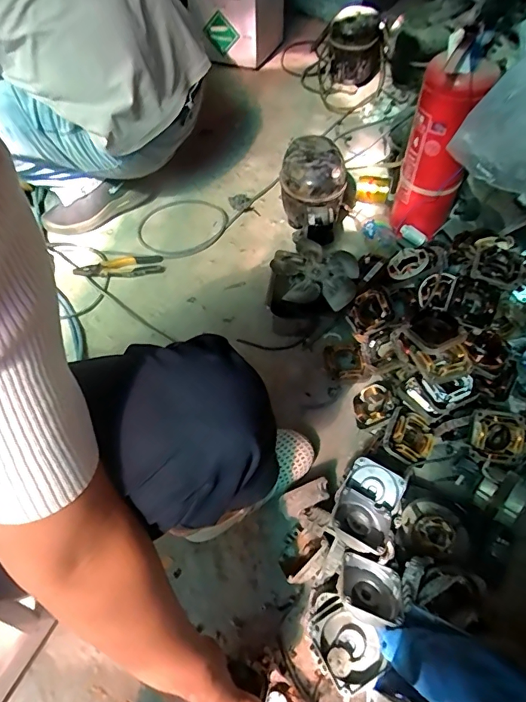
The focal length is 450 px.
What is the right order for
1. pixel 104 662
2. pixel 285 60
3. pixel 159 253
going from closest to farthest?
1. pixel 104 662
2. pixel 159 253
3. pixel 285 60

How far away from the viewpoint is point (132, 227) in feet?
3.64

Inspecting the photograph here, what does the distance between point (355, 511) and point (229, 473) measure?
0.41 metres

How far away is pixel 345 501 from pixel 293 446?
0.12m

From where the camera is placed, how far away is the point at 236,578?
2.267 feet

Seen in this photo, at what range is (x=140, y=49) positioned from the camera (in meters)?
0.82

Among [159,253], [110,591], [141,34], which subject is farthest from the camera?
[159,253]

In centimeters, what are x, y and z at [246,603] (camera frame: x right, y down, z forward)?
(-2.5, 38.0, 67.2)

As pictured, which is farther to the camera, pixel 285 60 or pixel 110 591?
pixel 285 60

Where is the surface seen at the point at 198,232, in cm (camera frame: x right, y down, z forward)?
(-15.9, -29.3, 110.1)

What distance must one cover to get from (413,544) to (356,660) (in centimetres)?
19.4

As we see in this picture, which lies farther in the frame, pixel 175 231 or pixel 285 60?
pixel 285 60

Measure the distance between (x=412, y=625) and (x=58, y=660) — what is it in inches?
19.39

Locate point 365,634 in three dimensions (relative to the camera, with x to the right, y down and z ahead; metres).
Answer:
(0.130, 0.360, 0.566)

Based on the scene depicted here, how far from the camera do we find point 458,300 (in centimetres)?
76.6

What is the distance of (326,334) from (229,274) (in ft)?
0.86

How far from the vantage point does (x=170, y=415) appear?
30.1cm

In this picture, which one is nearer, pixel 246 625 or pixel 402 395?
pixel 246 625

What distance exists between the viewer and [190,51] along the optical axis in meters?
0.93

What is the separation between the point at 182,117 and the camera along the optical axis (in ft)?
3.22

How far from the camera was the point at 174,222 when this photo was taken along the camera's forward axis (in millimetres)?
1119

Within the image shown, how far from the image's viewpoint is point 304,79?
141.9 centimetres

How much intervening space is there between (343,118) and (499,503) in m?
1.10
